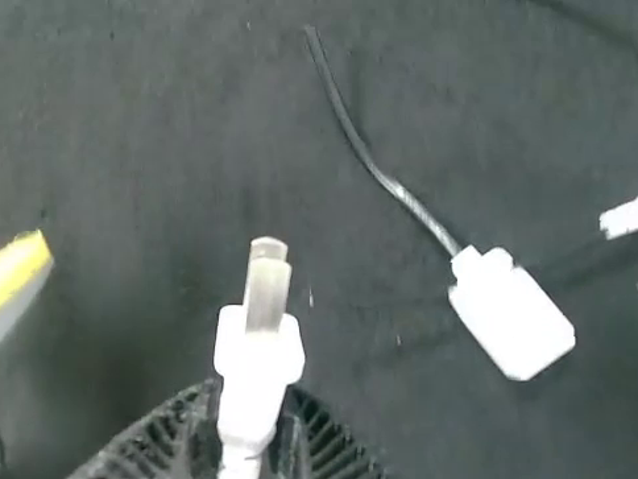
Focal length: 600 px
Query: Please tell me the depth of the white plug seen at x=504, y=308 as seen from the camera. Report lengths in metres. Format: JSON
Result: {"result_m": 0.249}
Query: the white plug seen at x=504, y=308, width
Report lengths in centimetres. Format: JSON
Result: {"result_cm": 3.3}
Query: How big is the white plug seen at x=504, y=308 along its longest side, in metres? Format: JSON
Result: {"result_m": 0.059}
